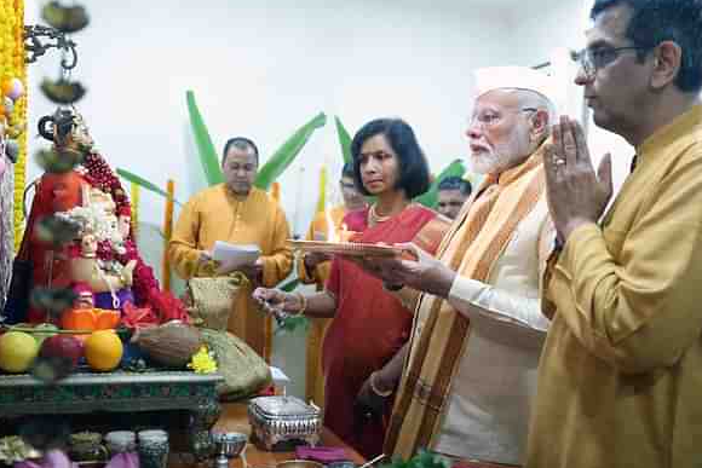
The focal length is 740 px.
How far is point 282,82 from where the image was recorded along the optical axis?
5779 millimetres

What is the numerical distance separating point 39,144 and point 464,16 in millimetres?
3966

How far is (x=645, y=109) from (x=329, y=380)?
173 cm

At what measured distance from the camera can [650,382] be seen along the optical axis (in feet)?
4.00

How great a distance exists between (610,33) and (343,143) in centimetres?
432

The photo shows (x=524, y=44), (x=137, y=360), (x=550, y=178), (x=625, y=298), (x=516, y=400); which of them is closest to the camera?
(x=625, y=298)

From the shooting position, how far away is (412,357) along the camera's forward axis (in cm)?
212

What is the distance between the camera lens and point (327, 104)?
593cm

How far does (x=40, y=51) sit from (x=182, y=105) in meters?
3.63

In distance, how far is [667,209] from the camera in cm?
117

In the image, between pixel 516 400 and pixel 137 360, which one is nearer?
pixel 137 360

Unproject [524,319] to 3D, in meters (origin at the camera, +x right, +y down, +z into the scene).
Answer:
(0.42, 0.21, 1.80)

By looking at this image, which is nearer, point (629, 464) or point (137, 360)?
point (629, 464)

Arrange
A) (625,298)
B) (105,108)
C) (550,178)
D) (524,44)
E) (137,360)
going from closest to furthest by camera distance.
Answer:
(625,298) → (550,178) → (137,360) → (105,108) → (524,44)

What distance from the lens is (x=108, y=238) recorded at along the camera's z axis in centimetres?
207

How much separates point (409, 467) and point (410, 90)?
17.4 ft

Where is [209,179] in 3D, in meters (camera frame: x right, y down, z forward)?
(-1.00, -0.39, 5.27)

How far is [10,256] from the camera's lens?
79.3 inches

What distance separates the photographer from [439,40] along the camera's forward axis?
638cm

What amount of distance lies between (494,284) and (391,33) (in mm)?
4626

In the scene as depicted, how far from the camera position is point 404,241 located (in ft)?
8.64

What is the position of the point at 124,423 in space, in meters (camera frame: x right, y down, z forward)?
(-0.53, 0.44, 1.73)

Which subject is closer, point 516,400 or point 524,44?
point 516,400
